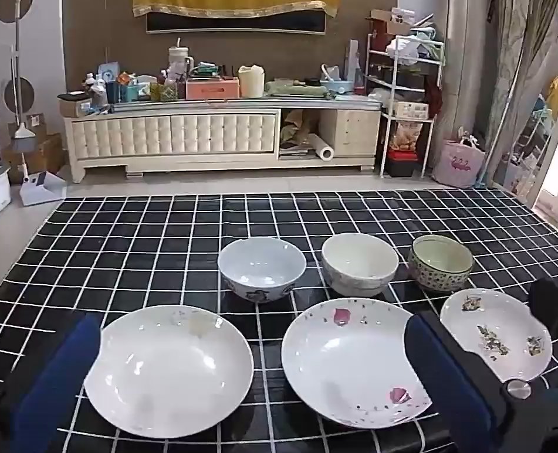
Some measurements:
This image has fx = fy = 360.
How far is the surface at <446, 450> from where the picture was taken? Measure in mm. Just the number.
303
Distance of the surface at <451, 91> from the lens? Measure in mm. Just the number.
1821
camera distance: the surface at <385, 152> less than the surface at <136, 384>?
No.
How far would I have to move to get from the surface at <136, 384> to the surface at <446, 450> in a straight line? Measure in mm. Just the number.
337
How far is the surface at <271, 30> from me, looking through this camera? Measure in mm. Just the number.
1803
